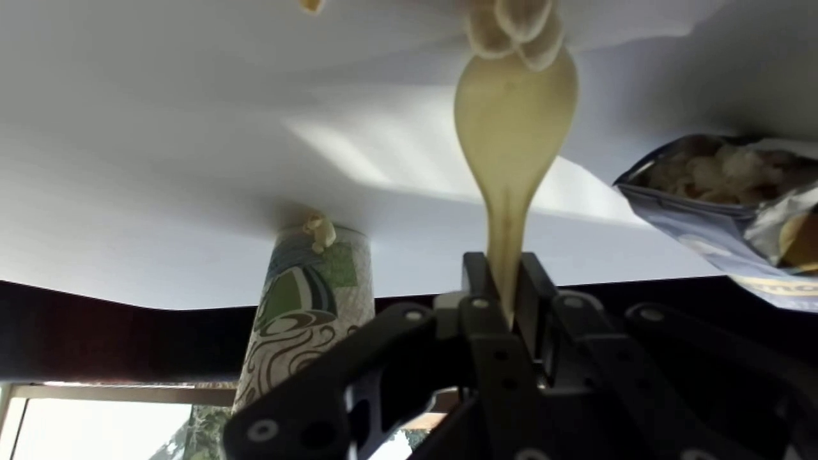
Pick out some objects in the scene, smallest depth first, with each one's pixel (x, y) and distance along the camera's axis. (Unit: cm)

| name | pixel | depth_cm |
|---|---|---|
| beige nut | [487, 40] | 12.0 |
| beige nut | [538, 54] | 12.4 |
| open snack bag | [749, 206] | 14.3 |

